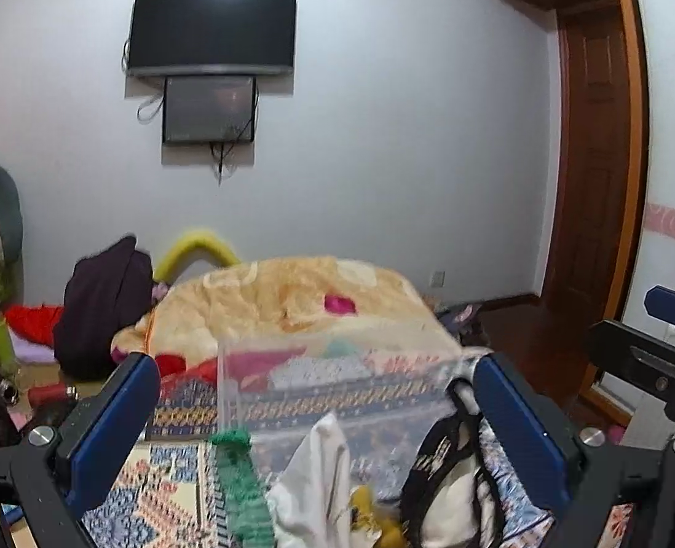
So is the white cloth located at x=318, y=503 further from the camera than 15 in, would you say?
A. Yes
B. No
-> B. No
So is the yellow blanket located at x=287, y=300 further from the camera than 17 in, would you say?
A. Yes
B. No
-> A. Yes
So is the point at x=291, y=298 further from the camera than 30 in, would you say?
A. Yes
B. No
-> A. Yes
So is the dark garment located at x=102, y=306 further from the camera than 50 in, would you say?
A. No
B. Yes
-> A. No
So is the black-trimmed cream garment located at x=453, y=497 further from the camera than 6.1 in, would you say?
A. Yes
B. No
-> A. Yes
